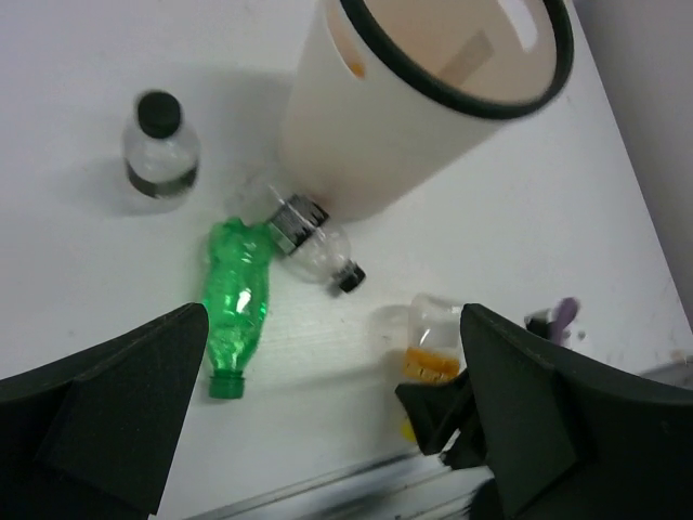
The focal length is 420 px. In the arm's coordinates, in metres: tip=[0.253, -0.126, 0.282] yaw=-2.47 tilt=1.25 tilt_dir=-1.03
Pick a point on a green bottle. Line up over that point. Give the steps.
Green bottle: pixel (236, 289)
Where the gripper would land: (239, 373)
Gap right in the image ≈ -0.010 m
Gap up in the image ≈ 0.071 m
Image right, in the arm's axes = (cos(yaw), sin(yaw)) = (cos(-2.47), sin(-2.47)) = (-0.783, -0.622)
Image up, in the arm's axes = (-sin(yaw), cos(yaw)) = (0.622, -0.783)
Move = gap right · image right + gap up · image up = -0.010 · (-0.783, -0.622) + 0.071 · (0.622, -0.783) = (0.052, -0.049) m
New position = tip + move = (0.253, -0.126) + (0.052, -0.049) = (0.305, -0.175) m
Length of the move = √(0.052² + (-0.049)²) = 0.071 m
Already lined up (within 0.02 m)? 0.071 ≥ 0.02, so no
